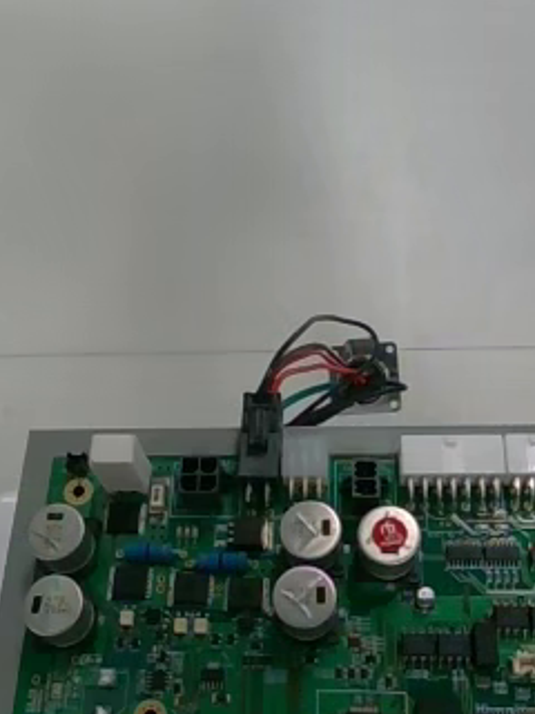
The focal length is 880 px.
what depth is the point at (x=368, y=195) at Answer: 53.4 cm
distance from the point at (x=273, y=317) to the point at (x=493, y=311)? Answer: 12.0 cm
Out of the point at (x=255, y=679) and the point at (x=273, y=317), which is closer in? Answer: the point at (x=255, y=679)
